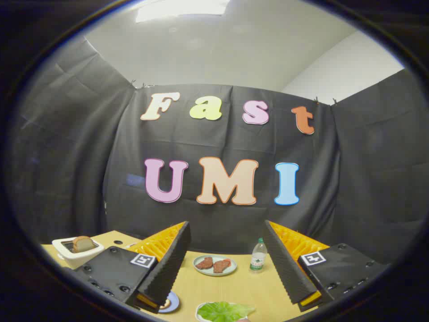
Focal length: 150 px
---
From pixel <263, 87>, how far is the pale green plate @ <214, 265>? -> Close to 3143 millimetres.
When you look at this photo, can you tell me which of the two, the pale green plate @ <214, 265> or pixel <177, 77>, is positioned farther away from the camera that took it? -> Pixel <177, 77> is the farther one.
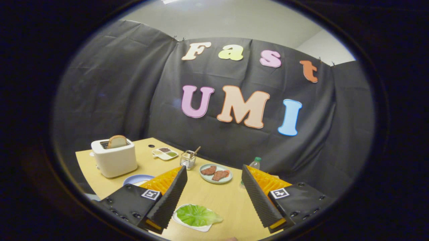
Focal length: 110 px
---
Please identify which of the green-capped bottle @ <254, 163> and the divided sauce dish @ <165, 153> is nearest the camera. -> The green-capped bottle, I think.
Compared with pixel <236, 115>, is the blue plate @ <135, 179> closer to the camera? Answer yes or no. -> Yes
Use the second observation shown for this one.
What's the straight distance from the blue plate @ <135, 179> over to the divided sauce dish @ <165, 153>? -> approx 373 millimetres
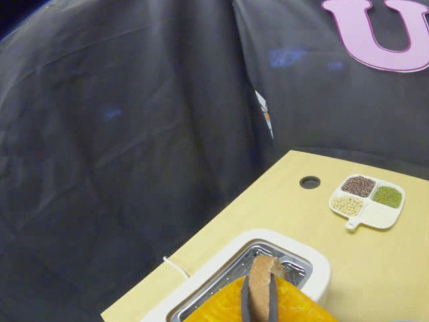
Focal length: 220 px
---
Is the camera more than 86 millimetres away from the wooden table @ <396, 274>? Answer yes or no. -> Yes
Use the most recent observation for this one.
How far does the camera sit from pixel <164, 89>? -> 624 millimetres.
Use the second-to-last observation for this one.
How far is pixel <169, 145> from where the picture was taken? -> Maybe 891 millimetres.
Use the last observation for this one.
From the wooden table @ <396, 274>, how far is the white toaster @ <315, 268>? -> The distance is about 242 millimetres.
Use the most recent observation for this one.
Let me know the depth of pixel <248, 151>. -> It's 832 millimetres away.
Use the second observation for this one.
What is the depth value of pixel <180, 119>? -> Approximately 942 millimetres.
